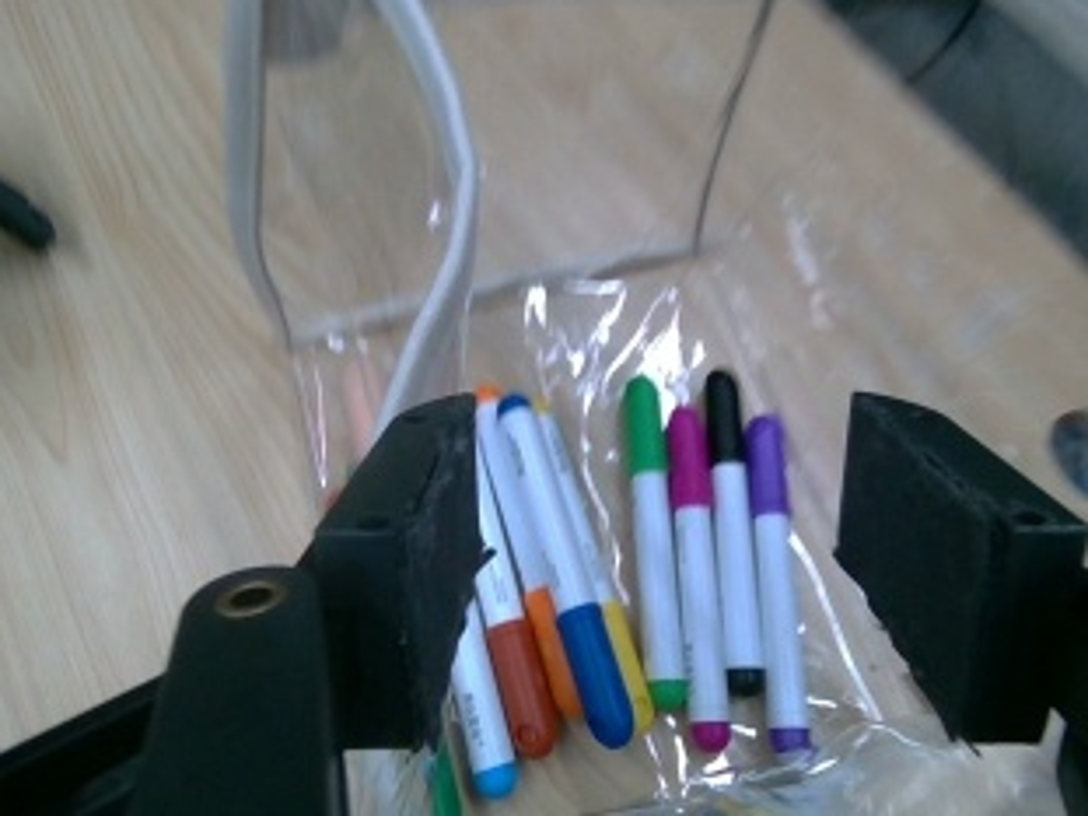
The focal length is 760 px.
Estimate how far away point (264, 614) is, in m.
0.065
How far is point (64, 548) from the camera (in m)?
0.282
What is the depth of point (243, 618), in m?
0.065
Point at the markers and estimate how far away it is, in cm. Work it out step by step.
Location: (697, 555)
Edge pixels: (684, 407), (710, 749)
Span in pixels = √((710 − 684)² + (749 − 407)²) = 343 px
True span ≈ 13.2 cm
Distance from the camera = focal length × true span / span in pixels = 760 × 13.2 / 343 = 29.2 cm
